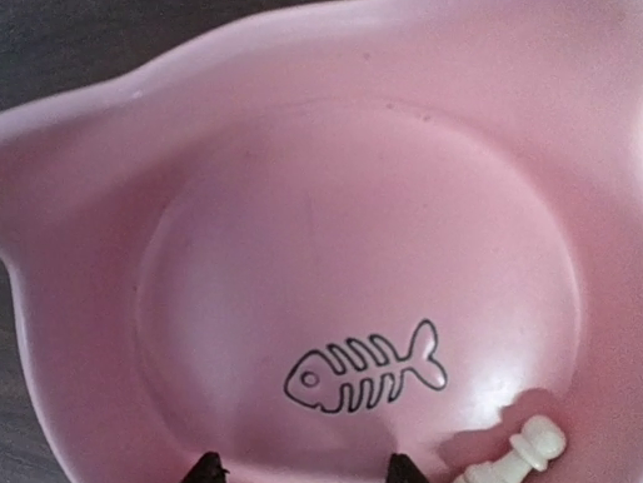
From where the picture was taken, pixel x=486, y=418 is about 9.0 cm away.
Looking through the camera, pixel x=273, y=297 is about 9.2 cm away.
The camera sees pixel x=0, y=478 at a depth of 13.6 cm.
Measured from the camera, pixel x=240, y=253 is 9.2 cm away.
Pixel x=626, y=268 lies at roughly 7.3 cm from the camera.
